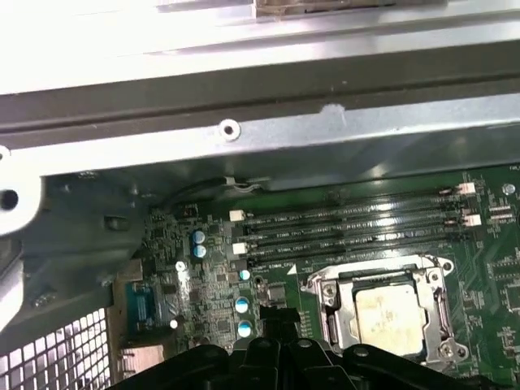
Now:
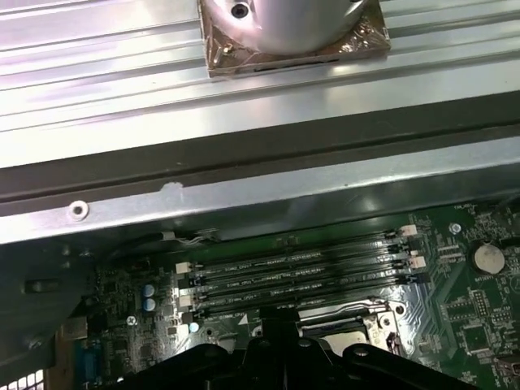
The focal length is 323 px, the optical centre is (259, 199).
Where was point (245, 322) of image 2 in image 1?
[294, 272]
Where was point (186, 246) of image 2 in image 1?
[236, 195]
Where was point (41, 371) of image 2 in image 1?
[102, 309]
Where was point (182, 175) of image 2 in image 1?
[343, 96]
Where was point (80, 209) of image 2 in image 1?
[230, 129]
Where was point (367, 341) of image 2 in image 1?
[415, 295]
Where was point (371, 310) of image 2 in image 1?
[420, 266]
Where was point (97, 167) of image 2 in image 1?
moved
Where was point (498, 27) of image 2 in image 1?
out of view
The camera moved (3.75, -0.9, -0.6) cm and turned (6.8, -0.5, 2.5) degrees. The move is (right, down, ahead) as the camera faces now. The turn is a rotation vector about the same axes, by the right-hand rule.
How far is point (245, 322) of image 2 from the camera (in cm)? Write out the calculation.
Match in image 1: (294, 272)
Lens distortion: small
Without the rotation = (294, 272) rotated by (-6.8, 0.5, -2.5) degrees = (302, 312)
Parallax in x = 302 − 245 = 57 px
Pixels from centre = 302 − 259 = 43 px
Depth = (focal length × move right − pixels from centre × move ahead) ÷ parallax = (323 × 3.75 − 43 × (-0.6)) ÷ 57 = (1211.25 − (-25.8)) ÷ 57 = 1237.05 ÷ 57 = 21.7 cm
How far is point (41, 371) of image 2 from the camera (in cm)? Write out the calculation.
Match in image 1: (102, 309)
Lens distortion: small
Without the rotation = (102, 309) rotated by (-6.8, 0.5, -2.5) degrees = (104, 360)
Parallax in x = 104 − 41 = 63 px
Pixels from centre = 104 − 259 = -155 px
Depth = (focal length × move right − pixels from centre × move ahead) ÷ parallax = (323 × 3.75 − (-155) × (-0.6)) ÷ 63 = (1211.25 − 93) ÷ 63 = 1118.25 ÷ 63 = 17.8 cm
